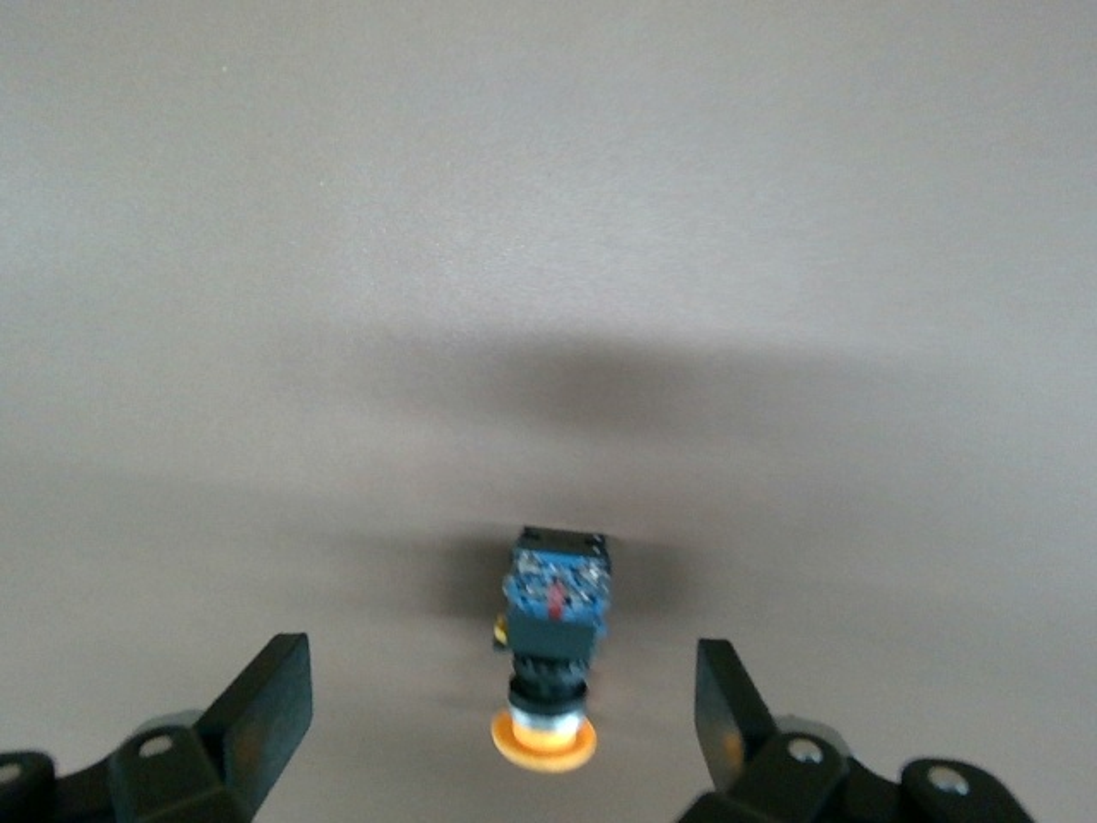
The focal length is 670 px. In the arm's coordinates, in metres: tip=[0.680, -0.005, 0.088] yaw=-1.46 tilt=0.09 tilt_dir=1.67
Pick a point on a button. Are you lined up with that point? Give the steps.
Button: at (552, 645)
Where the gripper would land: (534, 570)
Error right in the image: about 0.005 m
Error up in the image: about -0.025 m
Image right, in the arm's axes = (cos(yaw), sin(yaw)) = (cos(-1.46), sin(-1.46)) = (0.111, -0.994)
Image up, in the arm's axes = (-sin(yaw), cos(yaw)) = (0.994, 0.111)
Move = error right * image right + error up * image up = 0.005 * (0.111, -0.994) + (-0.025) * (0.994, 0.111) = (-0.024, -0.008) m
Target = tip + move = (0.680, -0.005) + (-0.024, -0.008) = (0.656, -0.013) m
Distance to move = sqrt((-0.024)^2 + (-0.008)^2) = 0.025 m
Lined up (within 0.02 m)? 0.025 >= 0.02, so no
